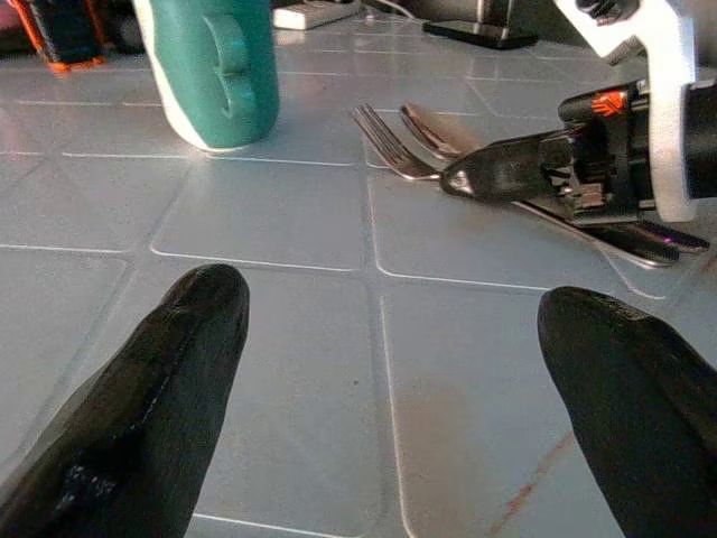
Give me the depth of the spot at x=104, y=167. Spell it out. Twenty-nine centimetres
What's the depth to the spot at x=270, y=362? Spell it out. Sixteen centimetres
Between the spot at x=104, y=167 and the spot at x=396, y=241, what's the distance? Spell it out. Twenty centimetres
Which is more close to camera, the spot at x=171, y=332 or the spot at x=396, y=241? The spot at x=171, y=332
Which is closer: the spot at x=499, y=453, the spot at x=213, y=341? The spot at x=213, y=341
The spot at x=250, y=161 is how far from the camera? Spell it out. Twenty-nine centimetres
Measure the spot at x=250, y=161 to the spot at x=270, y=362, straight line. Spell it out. Seventeen centimetres
